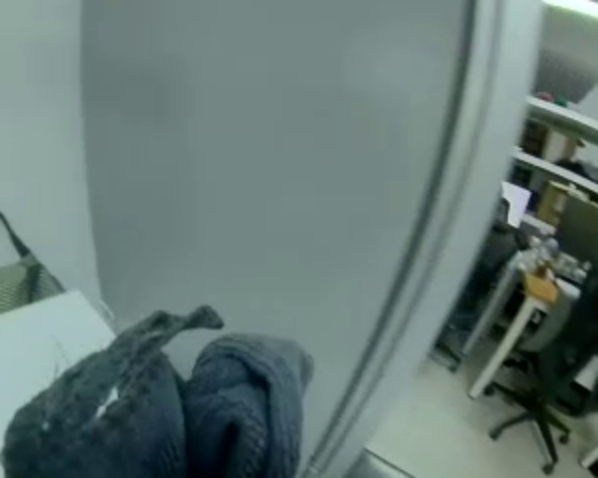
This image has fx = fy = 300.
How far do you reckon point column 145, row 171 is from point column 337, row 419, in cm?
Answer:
~44.9 cm
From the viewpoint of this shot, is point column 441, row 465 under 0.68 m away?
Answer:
no
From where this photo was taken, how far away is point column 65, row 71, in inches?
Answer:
~17.9 in
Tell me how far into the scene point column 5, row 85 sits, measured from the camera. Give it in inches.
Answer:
~14.5 in
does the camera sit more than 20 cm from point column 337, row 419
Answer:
yes
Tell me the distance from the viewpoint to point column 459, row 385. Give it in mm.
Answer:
~1625 mm
